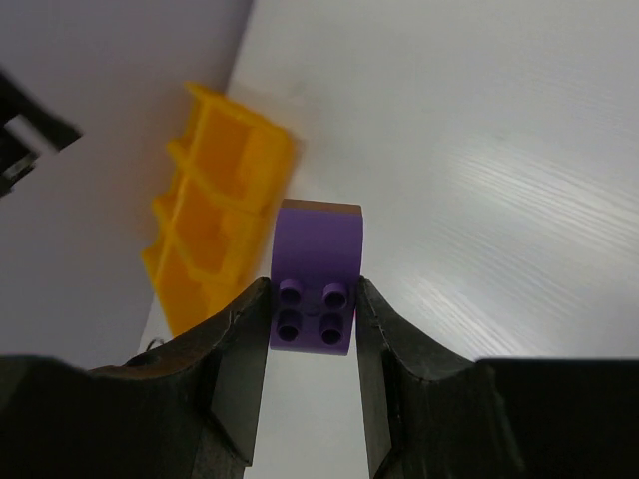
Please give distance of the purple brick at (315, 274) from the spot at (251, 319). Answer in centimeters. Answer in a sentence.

The direct distance between the purple brick at (315, 274) and the spot at (251, 319) works out to 4 centimeters.

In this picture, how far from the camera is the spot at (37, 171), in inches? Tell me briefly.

The spot at (37, 171) is at a depth of 27 inches.

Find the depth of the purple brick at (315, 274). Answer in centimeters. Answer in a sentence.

In camera coordinates, the purple brick at (315, 274) has a depth of 14 centimeters.

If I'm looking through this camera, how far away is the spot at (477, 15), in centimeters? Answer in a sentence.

The distance between the lens and the spot at (477, 15) is 35 centimeters.

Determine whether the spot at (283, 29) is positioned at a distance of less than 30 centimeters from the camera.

no

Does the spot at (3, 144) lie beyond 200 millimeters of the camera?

yes

